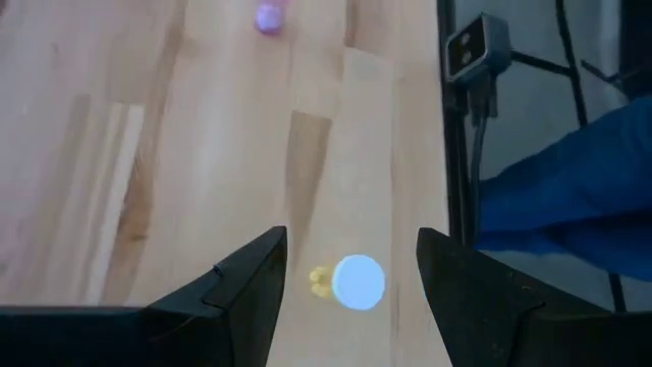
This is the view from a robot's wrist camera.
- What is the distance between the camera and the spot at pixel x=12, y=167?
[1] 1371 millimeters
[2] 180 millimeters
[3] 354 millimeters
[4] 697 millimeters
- [2]
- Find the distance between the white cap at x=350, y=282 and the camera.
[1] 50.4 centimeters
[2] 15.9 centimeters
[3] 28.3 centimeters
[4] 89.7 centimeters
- [2]
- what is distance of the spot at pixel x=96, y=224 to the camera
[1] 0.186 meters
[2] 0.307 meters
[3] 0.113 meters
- [1]
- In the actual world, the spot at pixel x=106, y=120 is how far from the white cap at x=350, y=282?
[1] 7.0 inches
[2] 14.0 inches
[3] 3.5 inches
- [1]
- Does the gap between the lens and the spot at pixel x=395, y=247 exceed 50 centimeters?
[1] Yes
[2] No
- [2]
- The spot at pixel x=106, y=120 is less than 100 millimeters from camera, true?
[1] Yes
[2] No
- [2]
